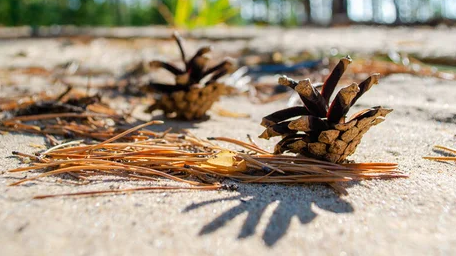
the yellow leaf camera depth (metres) ... 0.21
the yellow leaf at (226, 162) / point (199, 79) distance (metres) ... 0.10
point (340, 119) vs point (199, 79) closest ... point (340, 119)
est. distance point (277, 130) to point (340, 119) (metres) ... 0.02
point (188, 166) z-depth (metres) ... 0.21
point (277, 130) range from camera (metres) ... 0.21
